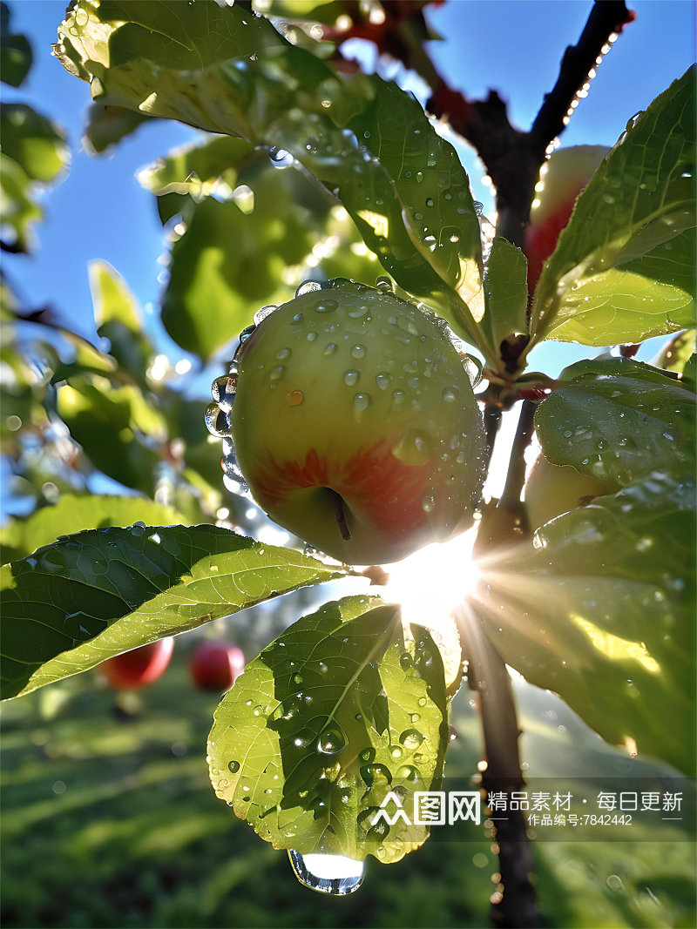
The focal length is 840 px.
How far should the jaws open to grab the green apple with water droplets at (358, 423)? Answer in a sentence.
Answer:
In reality, the green apple with water droplets at (358, 423) is 0.06 metres wide.
width of the sunlit leaf at (334, 733)? Answer in a sentence.
Answer:
The physical width of the sunlit leaf at (334, 733) comes out to 0.06 metres.
How much distance lies between the large water droplet at (328, 872) and the green apple with water droplets at (358, 423), point to point? Answer in a sentence.
Answer:
Taking depth into account, the large water droplet at (328, 872) and the green apple with water droplets at (358, 423) are 0.12 metres apart.
I'd like the real length of the large water droplet at (328, 872), please. Answer in a sentence.
Answer:
Measured end to end, the large water droplet at (328, 872) is approximately 0.02 metres.
